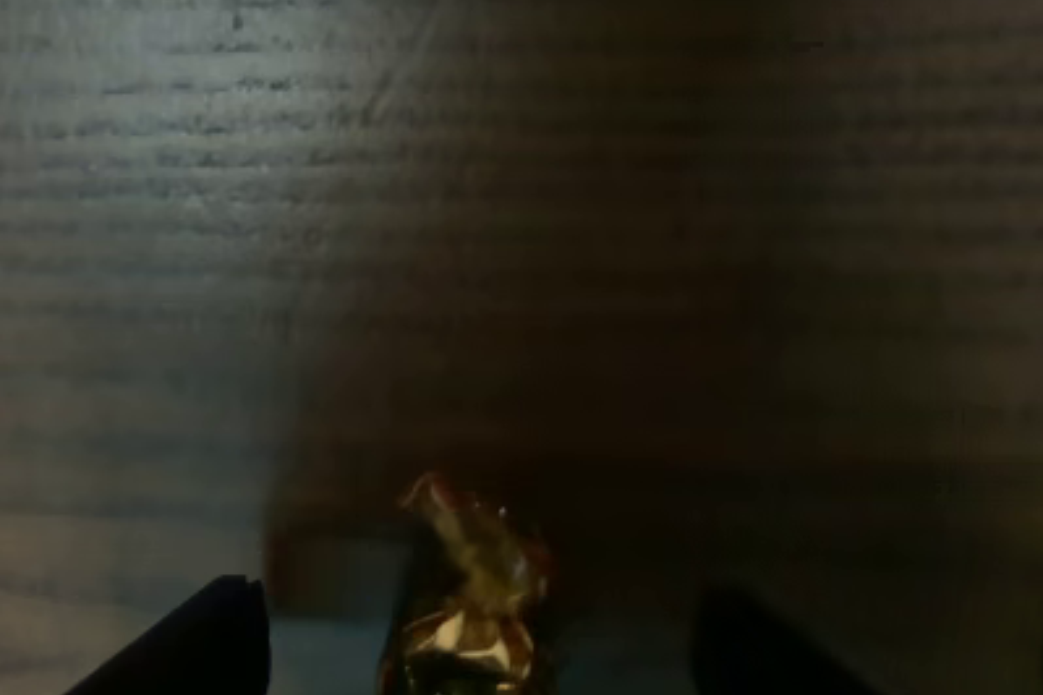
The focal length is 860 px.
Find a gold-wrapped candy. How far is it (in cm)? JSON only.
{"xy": [463, 662], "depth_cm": 9.3}
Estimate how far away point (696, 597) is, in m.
0.102
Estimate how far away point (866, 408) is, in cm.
9.6
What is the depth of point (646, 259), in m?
0.092
